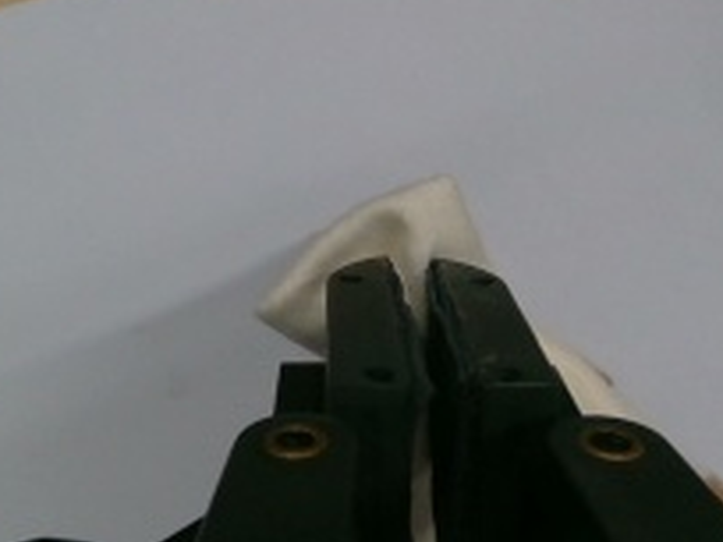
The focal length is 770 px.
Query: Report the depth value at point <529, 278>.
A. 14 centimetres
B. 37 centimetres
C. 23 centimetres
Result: C
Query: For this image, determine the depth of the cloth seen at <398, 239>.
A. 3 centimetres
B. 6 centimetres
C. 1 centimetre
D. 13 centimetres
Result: D
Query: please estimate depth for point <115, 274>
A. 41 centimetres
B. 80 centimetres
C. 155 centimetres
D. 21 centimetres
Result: D
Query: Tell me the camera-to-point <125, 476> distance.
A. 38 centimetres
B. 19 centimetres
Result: B
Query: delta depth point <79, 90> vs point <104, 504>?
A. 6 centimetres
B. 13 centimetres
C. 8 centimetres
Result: A
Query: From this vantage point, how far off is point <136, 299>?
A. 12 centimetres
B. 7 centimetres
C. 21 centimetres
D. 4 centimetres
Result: C
